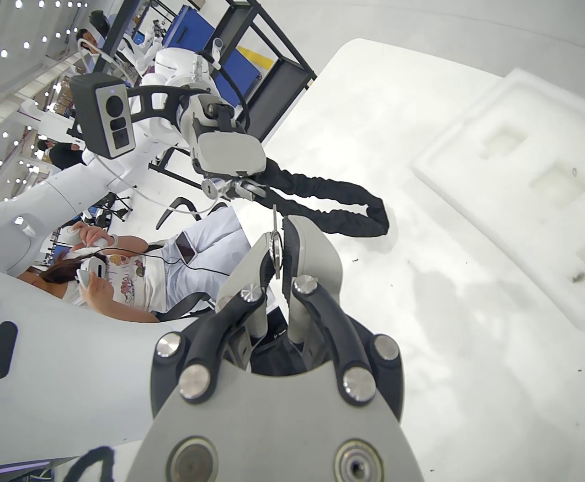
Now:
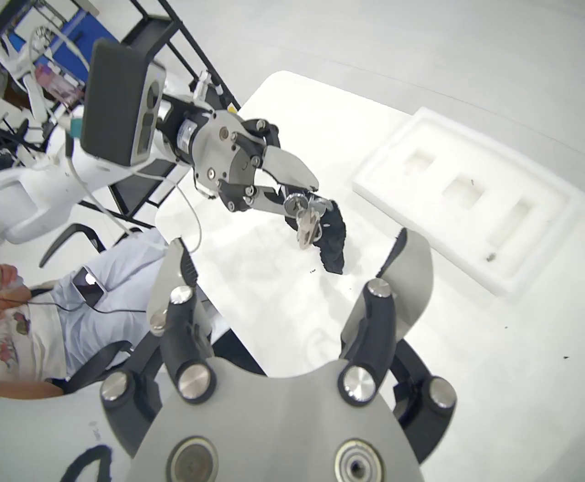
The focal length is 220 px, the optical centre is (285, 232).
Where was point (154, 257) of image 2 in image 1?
[231, 229]
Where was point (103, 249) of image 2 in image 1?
[199, 219]
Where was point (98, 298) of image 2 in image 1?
[191, 257]
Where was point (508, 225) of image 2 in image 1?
out of view
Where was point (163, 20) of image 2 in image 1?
[246, 6]
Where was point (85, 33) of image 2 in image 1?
[187, 26]
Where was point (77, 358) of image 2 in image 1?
[173, 299]
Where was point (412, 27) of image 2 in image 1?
out of view
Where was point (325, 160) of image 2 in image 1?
[387, 140]
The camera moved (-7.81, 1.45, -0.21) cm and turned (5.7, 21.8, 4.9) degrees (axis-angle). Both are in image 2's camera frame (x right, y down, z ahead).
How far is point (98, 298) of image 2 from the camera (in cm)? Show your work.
In image 1: (191, 257)
Lens distortion: too large to triangulate
Depth by eye ≈ 68.6 cm
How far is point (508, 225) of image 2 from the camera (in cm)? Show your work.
In image 1: out of view, so can't triangulate
Depth by eye ≈ 32.4 cm
